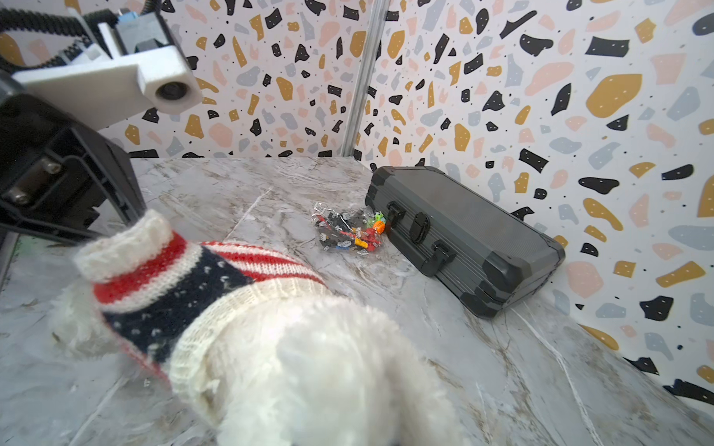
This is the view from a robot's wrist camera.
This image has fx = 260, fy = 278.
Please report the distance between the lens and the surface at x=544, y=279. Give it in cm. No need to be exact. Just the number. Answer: 48
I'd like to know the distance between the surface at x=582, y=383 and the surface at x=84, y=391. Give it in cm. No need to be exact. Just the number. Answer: 56
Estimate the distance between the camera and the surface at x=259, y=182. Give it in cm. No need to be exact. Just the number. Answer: 58
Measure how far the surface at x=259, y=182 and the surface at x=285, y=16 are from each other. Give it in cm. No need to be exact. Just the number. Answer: 39
